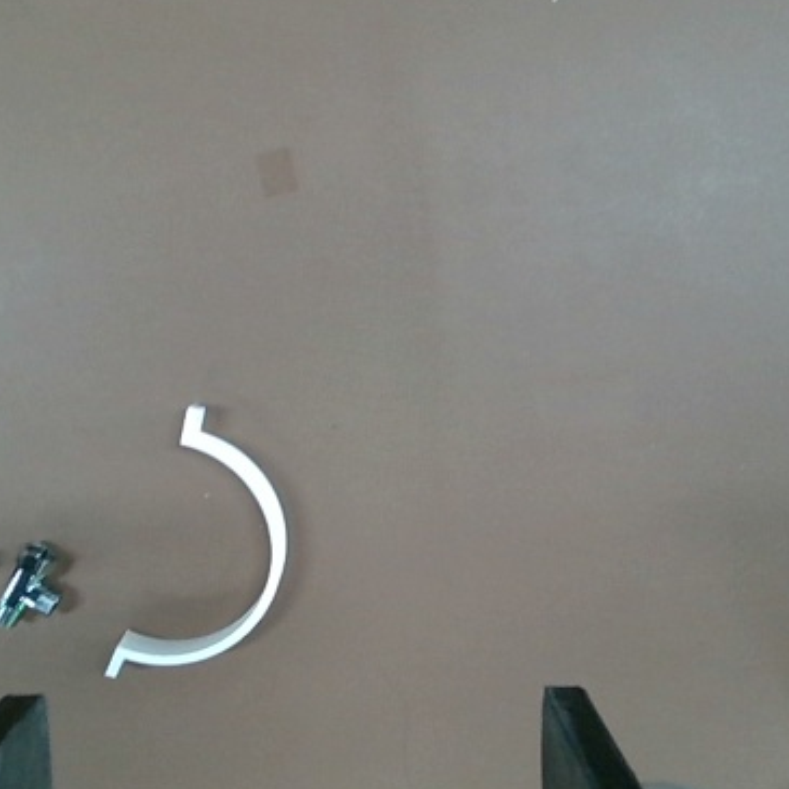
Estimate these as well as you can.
What's the fingertip-to-target distance if the target is the white curved clip at pixel (141, 649)? (in centimeters)
44.1
